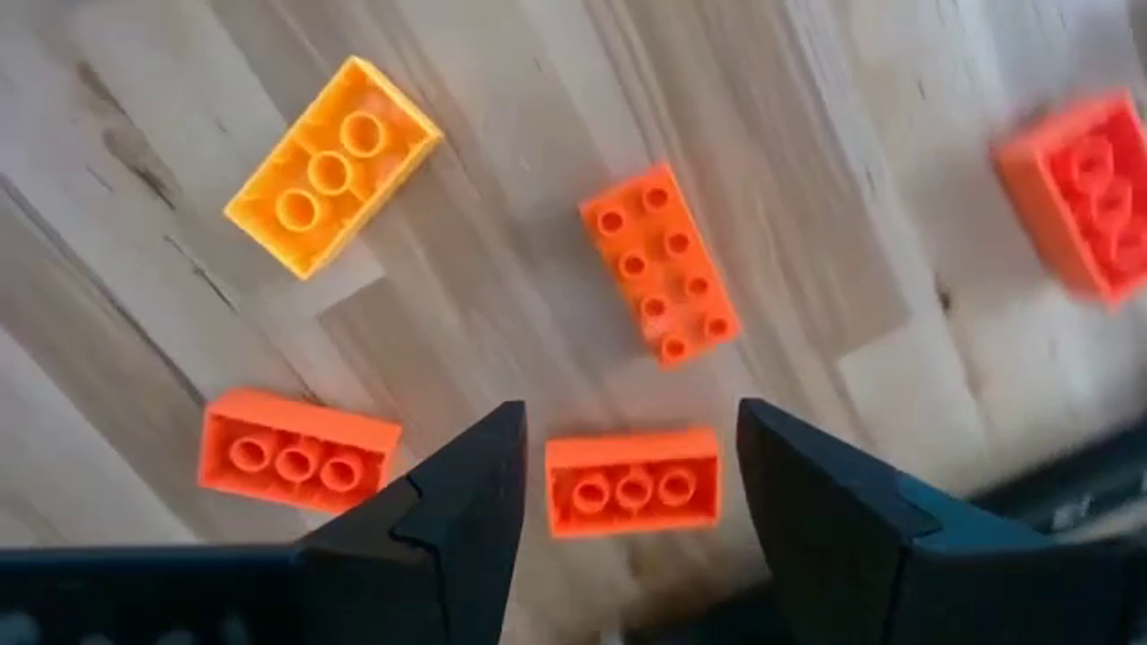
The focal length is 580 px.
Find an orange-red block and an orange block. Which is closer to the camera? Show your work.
Orange-red block: at (635, 482), depth ≈ 22.2 cm
Orange block: at (361, 140), depth ≈ 18.0 cm
Comparison: 18.0 < 22.2
Closer to the camera: orange block
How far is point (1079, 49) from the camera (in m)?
0.20
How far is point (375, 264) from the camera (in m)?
0.21
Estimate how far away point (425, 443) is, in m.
0.23
